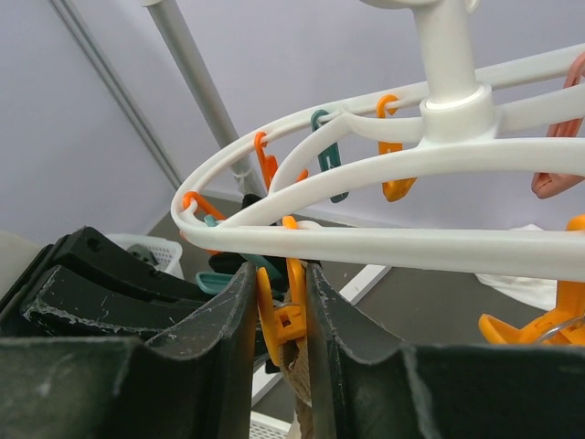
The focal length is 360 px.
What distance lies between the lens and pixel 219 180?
0.96 meters

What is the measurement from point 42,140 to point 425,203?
2.655 feet

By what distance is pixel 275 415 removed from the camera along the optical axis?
529mm

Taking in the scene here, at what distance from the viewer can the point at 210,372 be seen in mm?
48

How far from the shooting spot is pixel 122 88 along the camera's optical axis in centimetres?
86.6

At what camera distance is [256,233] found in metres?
0.14

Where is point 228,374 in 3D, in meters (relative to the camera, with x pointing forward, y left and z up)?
(0.063, 0.011, -0.027)

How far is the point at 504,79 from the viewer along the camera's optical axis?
16.3 centimetres

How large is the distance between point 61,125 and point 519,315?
0.97 metres

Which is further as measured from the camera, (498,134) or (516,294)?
(516,294)

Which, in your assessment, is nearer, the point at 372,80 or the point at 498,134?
the point at 498,134

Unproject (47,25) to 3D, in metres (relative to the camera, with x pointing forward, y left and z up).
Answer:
(0.739, 0.510, 0.412)

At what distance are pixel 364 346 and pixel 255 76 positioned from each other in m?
0.65

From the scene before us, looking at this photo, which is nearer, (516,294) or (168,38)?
(168,38)

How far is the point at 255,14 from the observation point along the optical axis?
55.9cm

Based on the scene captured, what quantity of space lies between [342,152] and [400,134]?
503mm

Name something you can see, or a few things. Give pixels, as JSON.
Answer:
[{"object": "orange peg", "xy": [282, 325]}]

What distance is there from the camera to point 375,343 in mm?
73
